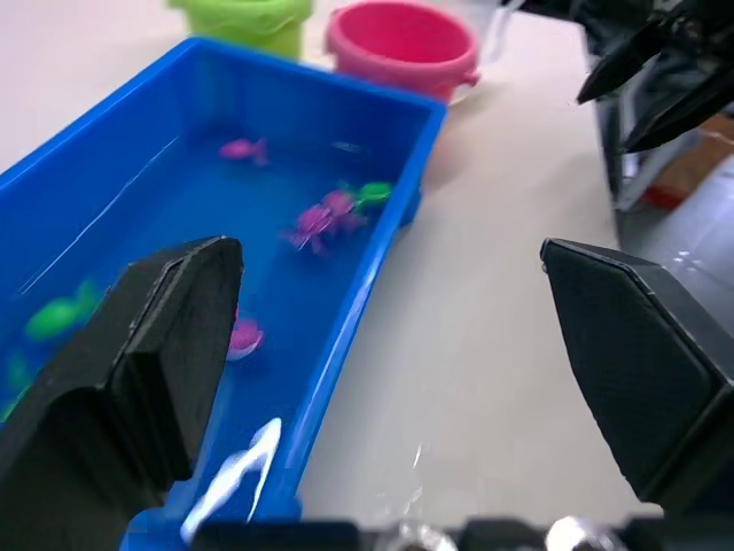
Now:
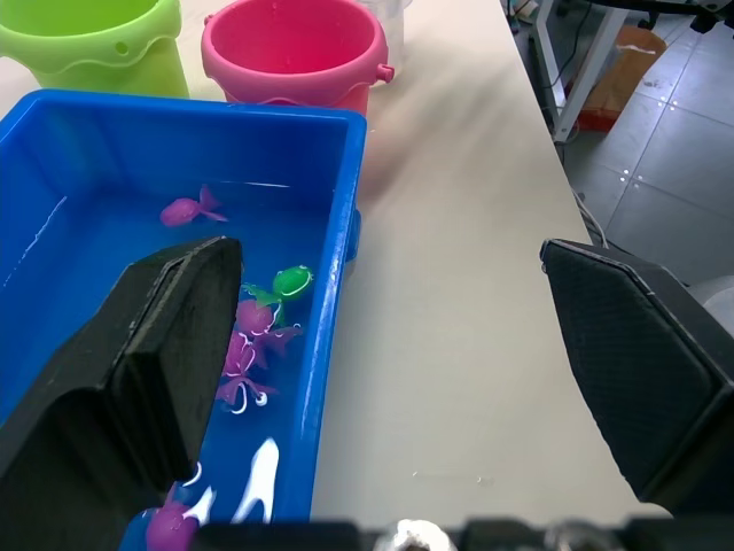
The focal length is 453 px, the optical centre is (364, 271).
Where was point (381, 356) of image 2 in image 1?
[415, 303]
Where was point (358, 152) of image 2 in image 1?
[435, 131]
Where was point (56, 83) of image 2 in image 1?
[210, 34]
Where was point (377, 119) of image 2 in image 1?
[452, 128]
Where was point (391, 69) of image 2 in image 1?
[478, 75]
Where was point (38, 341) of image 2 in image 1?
[146, 225]
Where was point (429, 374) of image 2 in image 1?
[452, 327]
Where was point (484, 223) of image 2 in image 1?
[527, 226]
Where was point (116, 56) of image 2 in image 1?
[258, 25]
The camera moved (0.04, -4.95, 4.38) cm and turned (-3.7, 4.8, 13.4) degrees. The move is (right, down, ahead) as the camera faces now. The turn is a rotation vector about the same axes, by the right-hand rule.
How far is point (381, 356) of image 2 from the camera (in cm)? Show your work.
In image 1: (415, 303)
Lens distortion: small
With the camera's turn undone = (415, 303) rotated by (3.7, -4.8, -13.4) degrees = (380, 266)
Parallax in y = 266 − 356 = -90 px
Pixels from centre = 266 − 271 = -5 px
Depth = (focal length × move down − pixels from centre × move ahead) ÷ parallax = (453 × (-4.95) − (-5) × 4.38) ÷ (-90) = (-2242.35 − (-21.9)) ÷ (-90) = -2220.45 ÷ (-90) = 24.7 cm
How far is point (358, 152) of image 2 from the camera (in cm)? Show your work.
In image 1: (435, 131)
Lens distortion: small
With the camera's turn undone = (435, 131) rotated by (3.7, -4.8, -13.4) degrees = (360, 91)
Parallax in y = 91 − 152 = -61 px
Pixels from centre = 91 − 271 = -180 px
Depth = (focal length × move down − pixels from centre × move ahead) ÷ parallax = (453 × (-4.95) − (-180) × 4.38) ÷ (-61) = (-2242.35 − (-788.4)) ÷ (-61) = -1453.95 ÷ (-61) = 23.8 cm
